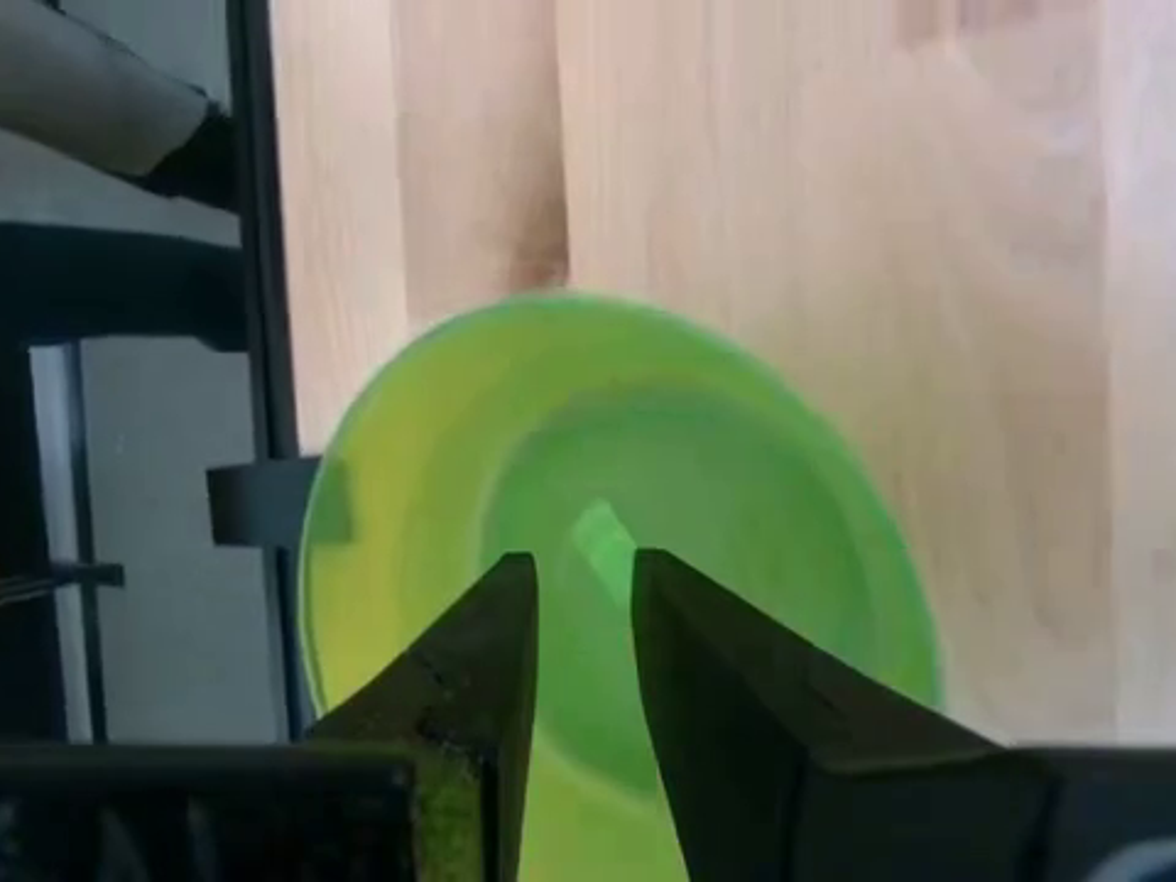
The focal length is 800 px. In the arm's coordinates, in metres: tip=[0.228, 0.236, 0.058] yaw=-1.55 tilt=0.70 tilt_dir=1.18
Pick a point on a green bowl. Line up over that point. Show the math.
Green bowl: at (623, 491)
Going straight down, the gripper lands at: (731, 521)
Offset right in the picture ≈ -0.023 m
Offset up in the picture ≈ 0.004 m
Picture right, in the arm's axes = (cos(yaw), sin(yaw)) = (cos(-1.55), sin(-1.55)) = (0.021, -1.000)
Picture up, in the arm's axes = (-sin(yaw), cos(yaw)) = (1.000, 0.021)
Move = offset right · picture right + offset up · picture up = -0.023 · (0.021, -1.000) + 0.004 · (1.000, 0.021) = (0.004, 0.023) m
Target = tip + move = (0.228, 0.236) + (0.004, 0.023) = (0.232, 0.259) m
Length of the move = √(0.004² + 0.023²) = 0.023 m
Lined up already (within 0.02 m)? 0.023 ≥ 0.02, so no
